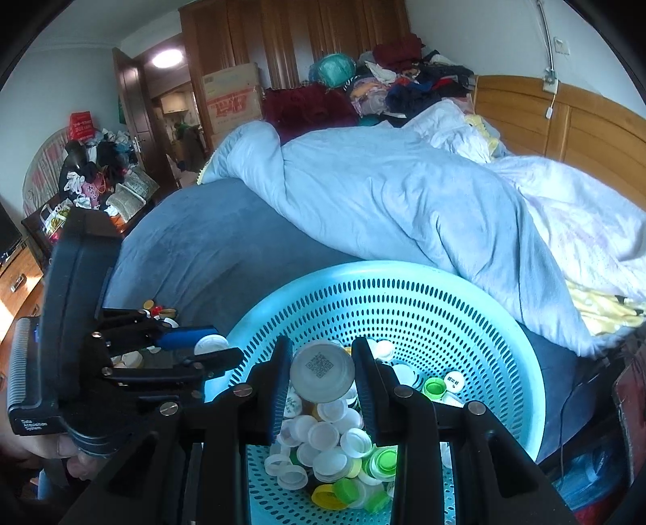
At which pixel can you see the light blue perforated basket, and how far away, in cm? (404, 299), 33.2 centimetres
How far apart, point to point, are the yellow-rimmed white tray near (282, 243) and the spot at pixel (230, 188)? not in frame
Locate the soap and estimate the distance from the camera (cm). not in this picture
From where this photo was taken, how far away is the spot at pixel (217, 266)? approx. 58.3 centimetres
